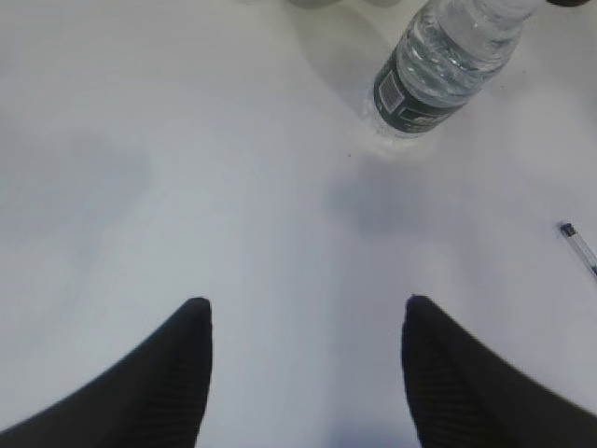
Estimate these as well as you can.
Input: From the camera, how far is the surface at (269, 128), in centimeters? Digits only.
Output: 35.6
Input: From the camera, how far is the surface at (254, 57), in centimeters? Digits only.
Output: 36.3
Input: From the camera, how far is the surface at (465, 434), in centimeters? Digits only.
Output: 8.1
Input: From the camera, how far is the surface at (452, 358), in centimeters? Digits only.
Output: 8.7
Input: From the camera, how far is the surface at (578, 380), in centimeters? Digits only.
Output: 35.6
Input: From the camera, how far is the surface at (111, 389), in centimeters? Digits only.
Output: 7.7
